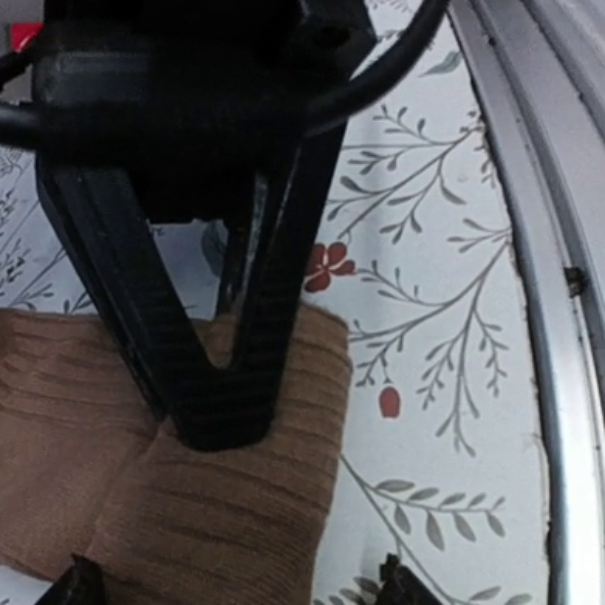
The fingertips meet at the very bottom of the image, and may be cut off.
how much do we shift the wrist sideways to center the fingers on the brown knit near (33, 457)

The lateral shift required before the jaws line up with the brown knit near (33, 457) is 5.7 centimetres to the left.

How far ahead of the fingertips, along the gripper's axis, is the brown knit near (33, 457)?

Along the gripper's pointing direction, the brown knit near (33, 457) lies ahead of the fingertips by 4.5 centimetres.

